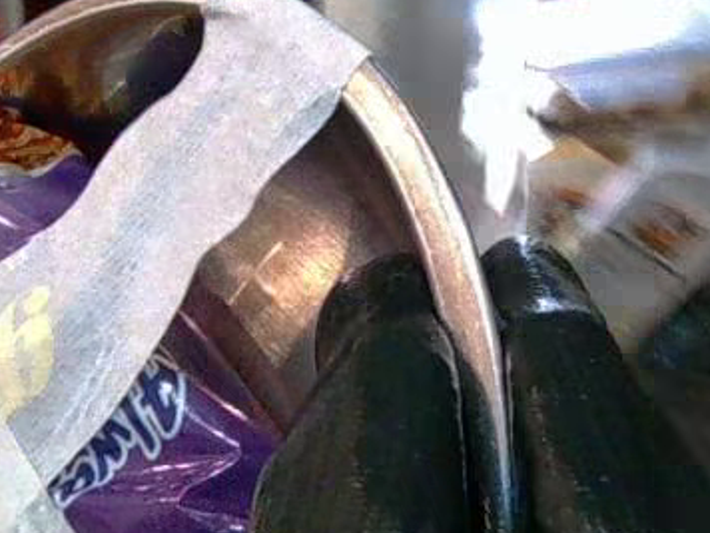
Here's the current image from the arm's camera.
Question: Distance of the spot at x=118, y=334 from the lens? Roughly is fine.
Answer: 11 cm

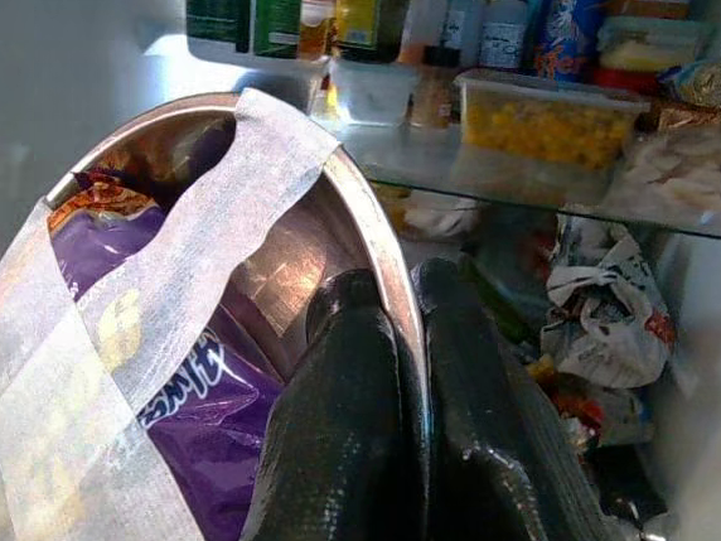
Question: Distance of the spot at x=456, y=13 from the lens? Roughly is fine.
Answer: 52 cm

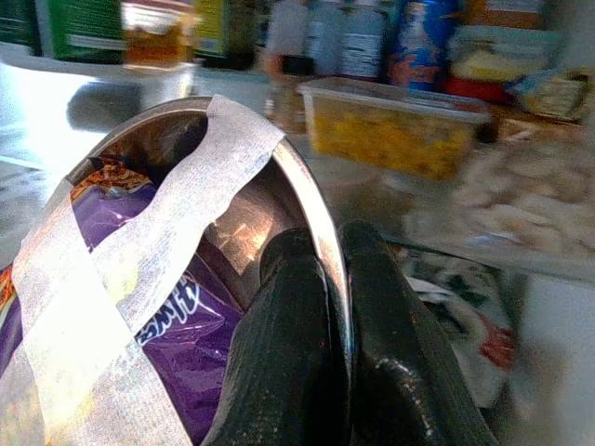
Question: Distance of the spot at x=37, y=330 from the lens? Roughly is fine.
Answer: 12 cm

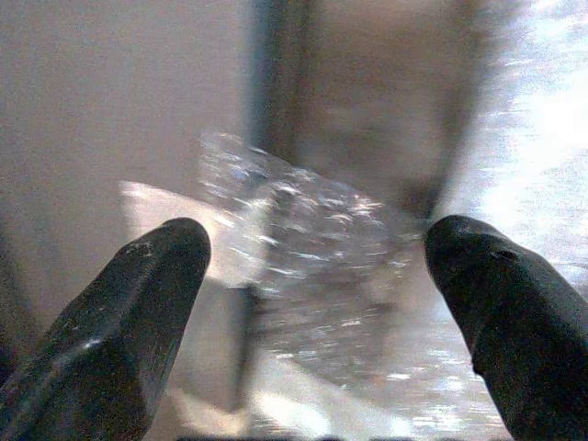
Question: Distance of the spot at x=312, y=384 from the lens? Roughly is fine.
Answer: 15 cm

